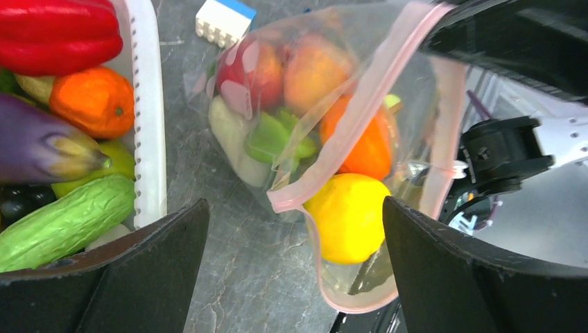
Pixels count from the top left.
Prompt: how far to the food at (62, 227) from the fingertips
(Unit: millimeters)
Response: 189

Prompt: Quick sanity check: is the lemon at (344, 207) closer than 90 millimetres to the end effector tips?
Response: Yep

